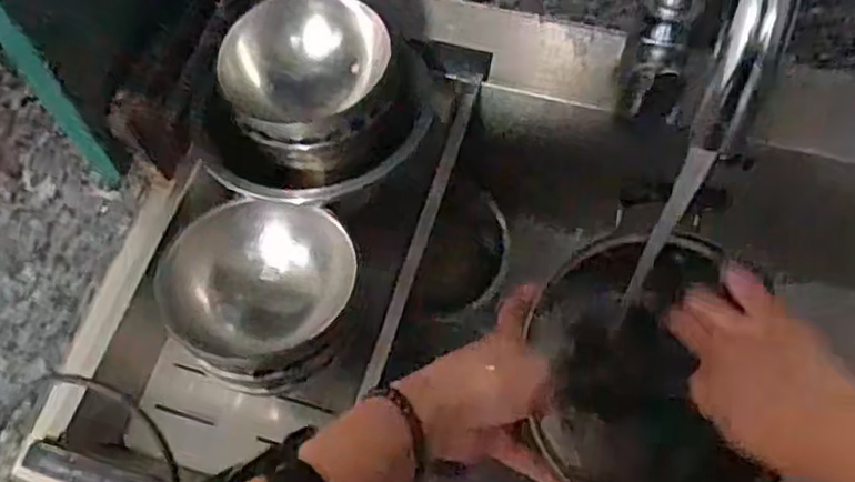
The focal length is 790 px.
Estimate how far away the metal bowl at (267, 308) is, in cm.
51.7
